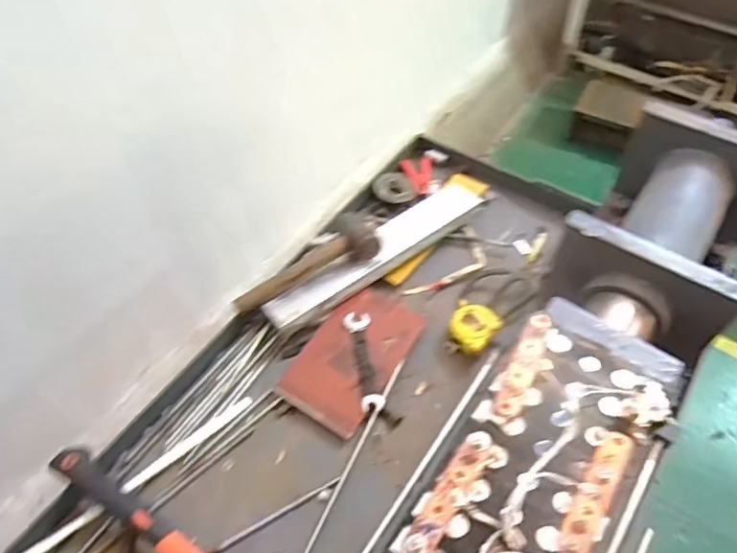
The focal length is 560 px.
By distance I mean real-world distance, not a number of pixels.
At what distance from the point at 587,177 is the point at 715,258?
1036 mm

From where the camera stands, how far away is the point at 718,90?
1992mm

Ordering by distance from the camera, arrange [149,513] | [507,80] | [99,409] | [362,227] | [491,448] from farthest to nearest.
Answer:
[507,80] → [99,409] → [362,227] → [149,513] → [491,448]

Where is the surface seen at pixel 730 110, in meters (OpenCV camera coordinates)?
(1.290, -0.590, 1.936)

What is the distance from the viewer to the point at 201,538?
0.700 meters

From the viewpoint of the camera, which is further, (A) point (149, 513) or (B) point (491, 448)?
(A) point (149, 513)

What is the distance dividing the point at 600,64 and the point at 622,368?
2052 millimetres

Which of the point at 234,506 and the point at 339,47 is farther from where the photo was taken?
the point at 339,47

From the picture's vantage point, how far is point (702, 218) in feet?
2.293

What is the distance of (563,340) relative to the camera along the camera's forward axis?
0.500 meters

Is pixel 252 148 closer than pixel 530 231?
No

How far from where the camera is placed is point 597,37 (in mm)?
2168

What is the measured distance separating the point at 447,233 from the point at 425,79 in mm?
1087

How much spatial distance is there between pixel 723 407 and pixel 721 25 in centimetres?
171.9

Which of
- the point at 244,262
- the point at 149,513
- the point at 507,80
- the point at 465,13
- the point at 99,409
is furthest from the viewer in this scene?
the point at 507,80

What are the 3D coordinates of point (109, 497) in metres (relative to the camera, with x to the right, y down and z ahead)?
(-0.330, 0.282, 0.726)

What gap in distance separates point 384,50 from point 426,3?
21.0cm

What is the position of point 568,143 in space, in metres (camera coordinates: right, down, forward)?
(0.818, -0.544, 2.244)

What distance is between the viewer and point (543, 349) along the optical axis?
0.500 meters

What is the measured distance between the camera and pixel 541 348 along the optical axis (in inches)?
19.61

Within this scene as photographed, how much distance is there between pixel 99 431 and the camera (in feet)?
4.614

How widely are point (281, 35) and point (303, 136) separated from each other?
0.283 m

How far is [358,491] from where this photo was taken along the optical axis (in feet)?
2.435
